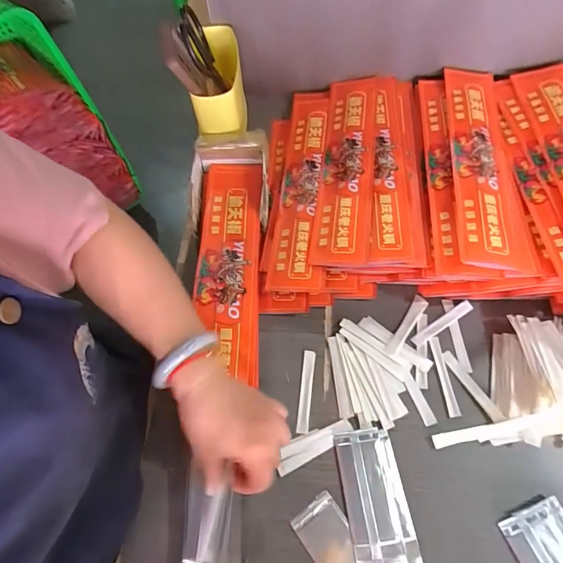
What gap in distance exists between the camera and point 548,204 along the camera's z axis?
455mm

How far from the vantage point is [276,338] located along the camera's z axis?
0.471 m

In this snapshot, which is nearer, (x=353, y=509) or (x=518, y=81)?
(x=353, y=509)

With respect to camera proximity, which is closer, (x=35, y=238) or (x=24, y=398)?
(x=24, y=398)

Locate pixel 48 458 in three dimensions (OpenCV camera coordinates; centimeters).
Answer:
(-14.7, 11.2, 24.5)

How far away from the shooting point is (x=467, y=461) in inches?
15.97

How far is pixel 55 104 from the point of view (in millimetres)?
995

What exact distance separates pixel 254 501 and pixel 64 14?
2.313 m

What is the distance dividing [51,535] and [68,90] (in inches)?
43.42

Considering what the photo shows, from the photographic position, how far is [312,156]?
54.5 cm

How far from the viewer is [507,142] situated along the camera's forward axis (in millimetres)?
513

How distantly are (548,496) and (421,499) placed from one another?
124 millimetres

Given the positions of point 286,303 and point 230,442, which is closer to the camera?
point 230,442

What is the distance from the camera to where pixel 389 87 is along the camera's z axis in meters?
0.589

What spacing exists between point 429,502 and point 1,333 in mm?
410

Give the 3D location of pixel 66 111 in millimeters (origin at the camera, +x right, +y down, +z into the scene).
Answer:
(-580, -460, 1016)

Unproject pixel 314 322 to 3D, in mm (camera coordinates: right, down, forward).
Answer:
(42, 51, 477)

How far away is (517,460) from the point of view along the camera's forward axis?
402 mm

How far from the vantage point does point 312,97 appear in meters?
0.617

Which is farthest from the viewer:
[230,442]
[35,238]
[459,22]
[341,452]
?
[459,22]

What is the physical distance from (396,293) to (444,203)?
13.0cm

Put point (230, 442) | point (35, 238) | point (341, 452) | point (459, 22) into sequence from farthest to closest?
point (459, 22) > point (341, 452) > point (230, 442) > point (35, 238)

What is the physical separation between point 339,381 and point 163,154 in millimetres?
1445
